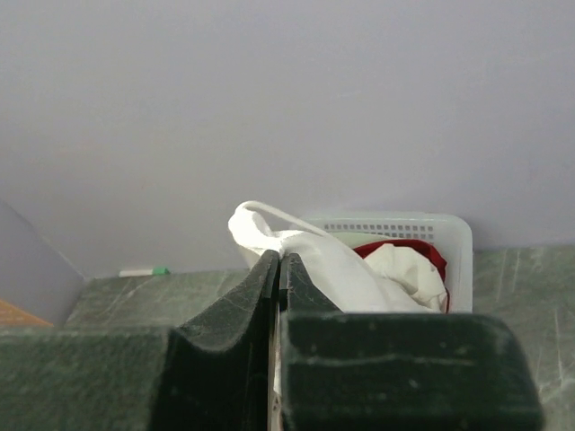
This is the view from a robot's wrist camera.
Q: What's the range from the camera to the surface at (313, 294)?
A: about 9.9 centimetres
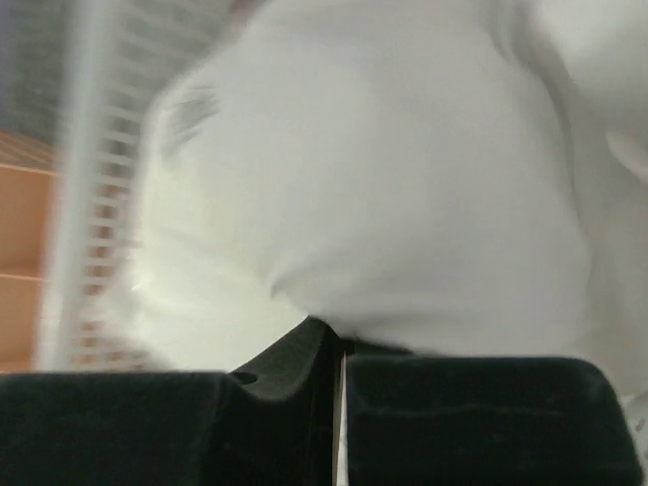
Q: What's the range from the camera to the surface at (66, 381)?
A: about 3.5 centimetres
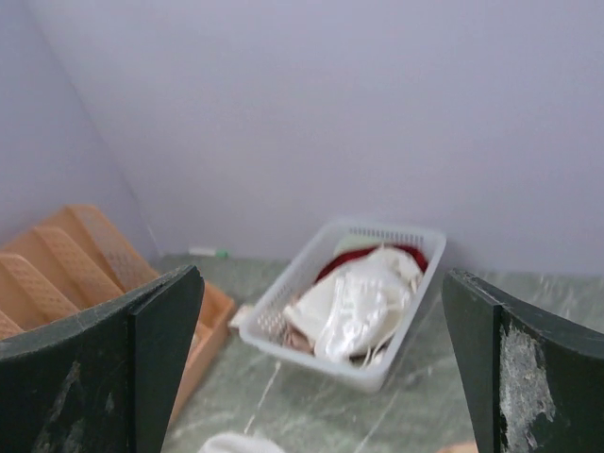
Q: What's the range from the camera to the surface at (7, 348)?
A: about 8.0 centimetres
